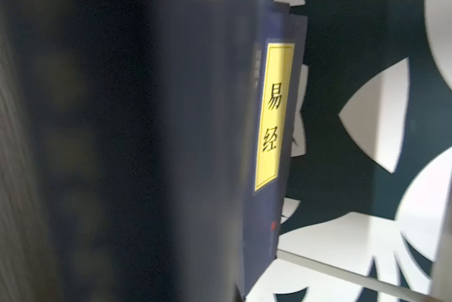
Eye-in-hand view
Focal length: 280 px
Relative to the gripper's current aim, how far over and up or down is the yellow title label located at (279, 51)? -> It needs 0.047 m to the right and 0.046 m up.
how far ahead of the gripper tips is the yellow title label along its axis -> The yellow title label is 0.113 m ahead.
